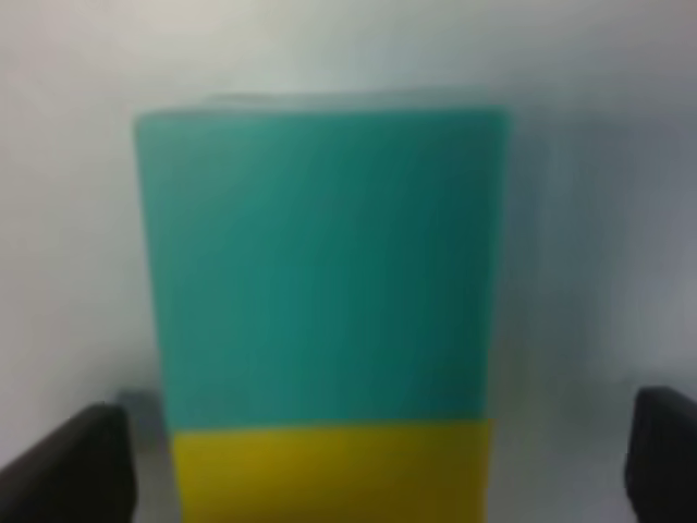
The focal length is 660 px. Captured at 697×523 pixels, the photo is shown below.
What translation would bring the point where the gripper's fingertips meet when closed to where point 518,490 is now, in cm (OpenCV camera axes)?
(3.1, 1.6, 1.5)

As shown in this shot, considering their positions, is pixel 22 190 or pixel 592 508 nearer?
pixel 22 190

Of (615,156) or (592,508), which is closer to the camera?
(615,156)

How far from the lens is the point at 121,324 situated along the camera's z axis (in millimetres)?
120

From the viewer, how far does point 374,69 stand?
0.108 m

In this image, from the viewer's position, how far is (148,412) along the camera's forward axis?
127 millimetres

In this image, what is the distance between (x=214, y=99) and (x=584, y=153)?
0.063 metres

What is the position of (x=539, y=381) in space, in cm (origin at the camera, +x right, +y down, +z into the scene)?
(3.6, 2.3, 12.7)

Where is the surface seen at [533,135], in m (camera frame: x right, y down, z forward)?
(0.031, -0.022, 0.113)

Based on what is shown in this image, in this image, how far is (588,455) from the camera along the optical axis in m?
0.133

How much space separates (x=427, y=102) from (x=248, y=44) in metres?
0.031

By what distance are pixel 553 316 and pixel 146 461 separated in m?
0.083

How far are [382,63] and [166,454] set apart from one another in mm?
84

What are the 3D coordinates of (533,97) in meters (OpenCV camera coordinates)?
(0.030, -0.027, 0.110)

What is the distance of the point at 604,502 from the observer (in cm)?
13.7

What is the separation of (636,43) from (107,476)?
11.0 cm

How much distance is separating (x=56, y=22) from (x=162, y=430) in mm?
75

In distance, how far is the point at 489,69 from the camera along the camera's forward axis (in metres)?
0.108

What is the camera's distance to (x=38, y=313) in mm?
119

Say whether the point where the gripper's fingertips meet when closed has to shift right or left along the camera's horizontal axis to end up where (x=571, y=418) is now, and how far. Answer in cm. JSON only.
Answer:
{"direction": "right", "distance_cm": 4.0}

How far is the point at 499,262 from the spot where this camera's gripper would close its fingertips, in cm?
3.9

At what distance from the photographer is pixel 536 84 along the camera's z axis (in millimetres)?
110

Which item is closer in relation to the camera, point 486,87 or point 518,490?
point 486,87

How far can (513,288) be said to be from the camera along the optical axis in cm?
12.2
